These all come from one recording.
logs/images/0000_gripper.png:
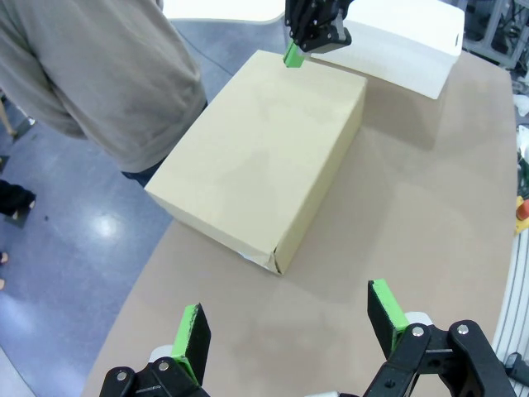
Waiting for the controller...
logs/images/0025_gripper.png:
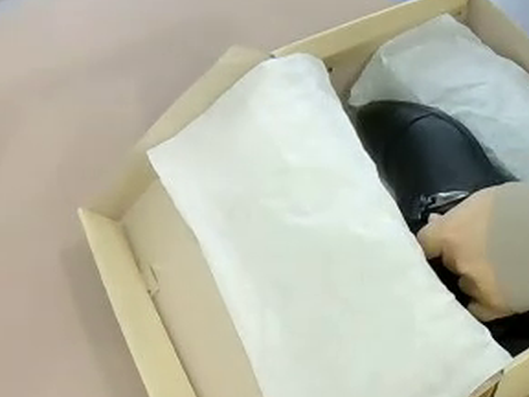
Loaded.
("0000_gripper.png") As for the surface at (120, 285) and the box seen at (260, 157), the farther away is the surface at (120, 285).
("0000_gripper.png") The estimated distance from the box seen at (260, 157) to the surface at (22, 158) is 2.74 m.
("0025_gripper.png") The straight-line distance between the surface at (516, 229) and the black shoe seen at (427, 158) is 0.12 m.
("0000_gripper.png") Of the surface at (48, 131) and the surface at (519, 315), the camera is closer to the surface at (519, 315).
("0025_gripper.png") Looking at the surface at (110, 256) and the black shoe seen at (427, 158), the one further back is the surface at (110, 256).
